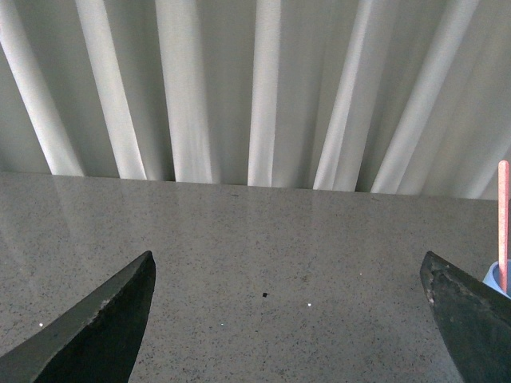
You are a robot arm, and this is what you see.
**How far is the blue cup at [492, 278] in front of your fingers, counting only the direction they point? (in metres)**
0.162 m.

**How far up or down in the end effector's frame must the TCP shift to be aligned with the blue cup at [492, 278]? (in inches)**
Down 6.6 in.

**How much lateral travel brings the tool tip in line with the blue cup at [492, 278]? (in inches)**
Right 9.3 in.

